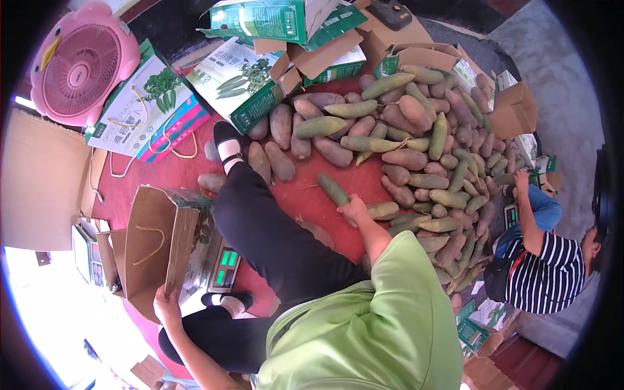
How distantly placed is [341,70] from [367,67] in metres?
0.15

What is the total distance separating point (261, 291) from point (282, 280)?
0.46 metres

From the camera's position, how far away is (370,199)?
2.445 ft

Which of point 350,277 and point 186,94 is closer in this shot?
point 350,277

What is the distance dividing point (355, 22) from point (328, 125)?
401 mm

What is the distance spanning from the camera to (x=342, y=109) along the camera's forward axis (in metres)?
0.65

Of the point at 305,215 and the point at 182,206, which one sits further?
the point at 305,215

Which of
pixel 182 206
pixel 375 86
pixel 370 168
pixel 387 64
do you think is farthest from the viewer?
pixel 370 168

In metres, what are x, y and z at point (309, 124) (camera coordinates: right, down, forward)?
(0.009, -0.223, 0.619)

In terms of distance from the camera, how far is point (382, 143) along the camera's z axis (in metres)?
0.64

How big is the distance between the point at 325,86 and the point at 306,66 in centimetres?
19.6

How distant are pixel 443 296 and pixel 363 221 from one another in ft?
1.10

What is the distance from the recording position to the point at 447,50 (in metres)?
0.55

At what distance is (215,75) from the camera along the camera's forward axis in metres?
0.54

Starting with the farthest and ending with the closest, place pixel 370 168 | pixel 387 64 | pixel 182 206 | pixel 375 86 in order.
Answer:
pixel 370 168 > pixel 375 86 > pixel 387 64 > pixel 182 206

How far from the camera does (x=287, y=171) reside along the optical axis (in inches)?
26.11

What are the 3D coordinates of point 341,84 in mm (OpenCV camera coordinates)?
(149, -465, 752)

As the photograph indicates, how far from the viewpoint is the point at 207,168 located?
0.71 m

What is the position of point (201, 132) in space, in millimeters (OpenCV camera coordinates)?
(-431, -253, 710)

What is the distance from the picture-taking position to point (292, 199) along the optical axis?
0.73 metres

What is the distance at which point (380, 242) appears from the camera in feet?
1.35

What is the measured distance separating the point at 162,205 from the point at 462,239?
39.70 inches
